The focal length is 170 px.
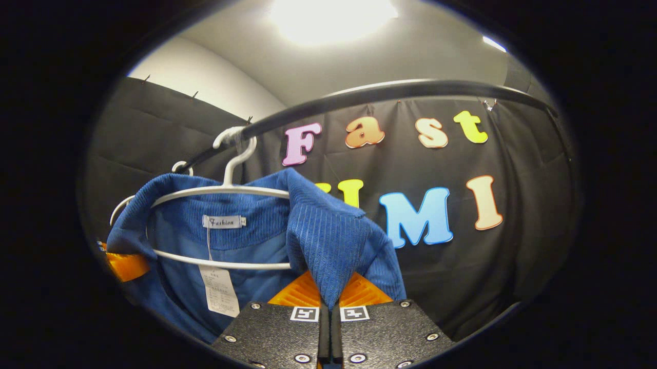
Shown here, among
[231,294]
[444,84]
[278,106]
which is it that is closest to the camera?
[444,84]

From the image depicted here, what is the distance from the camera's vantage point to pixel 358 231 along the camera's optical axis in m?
0.124

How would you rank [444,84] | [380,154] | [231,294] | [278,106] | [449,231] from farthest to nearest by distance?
[278,106]
[380,154]
[449,231]
[231,294]
[444,84]

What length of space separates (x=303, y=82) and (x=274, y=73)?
1.367 ft

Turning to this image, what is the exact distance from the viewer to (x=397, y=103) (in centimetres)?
86.4

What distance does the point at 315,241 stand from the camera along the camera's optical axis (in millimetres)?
111

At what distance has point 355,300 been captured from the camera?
0.262 ft

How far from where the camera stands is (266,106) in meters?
1.777

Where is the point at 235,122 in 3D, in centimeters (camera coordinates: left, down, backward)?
(73.3, -58.4, -103.3)

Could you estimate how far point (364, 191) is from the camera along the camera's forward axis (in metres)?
0.769

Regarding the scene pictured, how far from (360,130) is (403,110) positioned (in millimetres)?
324

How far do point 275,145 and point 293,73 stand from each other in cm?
138.7

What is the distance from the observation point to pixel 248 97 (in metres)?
1.488

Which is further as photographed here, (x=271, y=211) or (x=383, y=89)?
(x=271, y=211)

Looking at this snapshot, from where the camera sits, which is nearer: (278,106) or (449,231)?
(449,231)

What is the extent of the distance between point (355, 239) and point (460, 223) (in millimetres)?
751

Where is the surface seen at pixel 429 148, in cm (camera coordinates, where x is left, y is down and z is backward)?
(-51.9, -23.2, -71.9)

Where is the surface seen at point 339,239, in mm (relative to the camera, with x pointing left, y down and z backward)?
(-7, 42, -115)

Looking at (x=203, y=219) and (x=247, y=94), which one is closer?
(x=203, y=219)

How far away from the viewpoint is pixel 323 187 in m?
0.839

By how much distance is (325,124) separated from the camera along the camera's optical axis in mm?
971

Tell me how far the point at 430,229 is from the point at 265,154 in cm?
108.2

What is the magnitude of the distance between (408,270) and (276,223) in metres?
0.705
